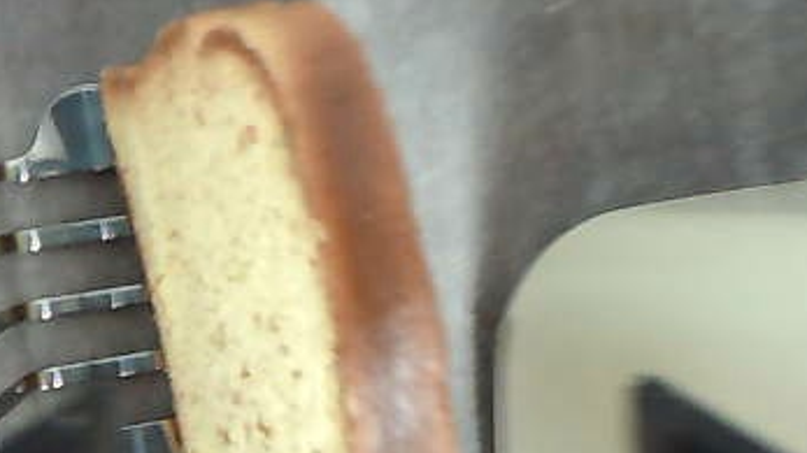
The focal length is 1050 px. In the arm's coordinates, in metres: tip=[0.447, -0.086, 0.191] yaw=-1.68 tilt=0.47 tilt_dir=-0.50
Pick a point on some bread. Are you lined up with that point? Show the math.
Bread: at (294, 303)
Going straight down, the gripper lands at: (337, 388)
Gap right in the image ≈ -0.005 m
Gap up in the image ≈ 0.014 m
Image right, in the arm's axes = (cos(yaw), sin(yaw)) = (cos(-1.68), sin(-1.68)) = (-0.109, -0.994)
Image up, in the arm's axes = (-sin(yaw), cos(yaw)) = (0.994, -0.109)
Move = gap right × image right + gap up × image up = -0.005 × (-0.109, -0.994) + 0.014 × (0.994, -0.109) = (0.014, 0.003) m
New position = tip + move = (0.447, -0.086) + (0.014, 0.003) = (0.461, -0.083) m
Distance to move = √(0.014² + 0.003²) = 0.014 m
Lined up (within 0.02 m)? 0.014 < 0.02, so yes
